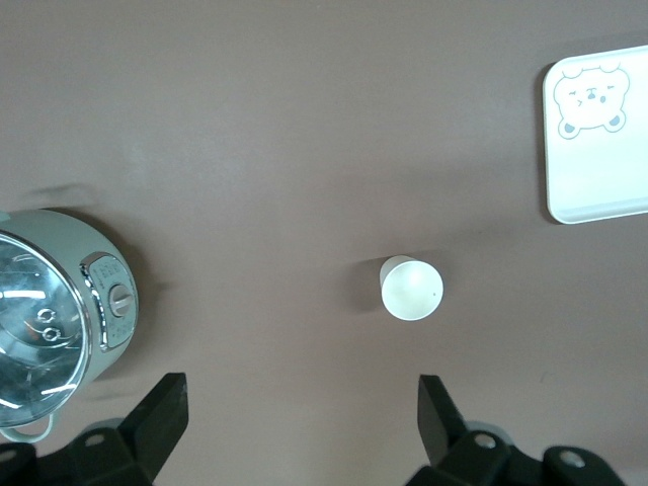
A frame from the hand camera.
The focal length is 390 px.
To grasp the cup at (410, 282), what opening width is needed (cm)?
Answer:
7.7 centimeters
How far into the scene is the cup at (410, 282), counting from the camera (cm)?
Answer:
49.2 centimeters
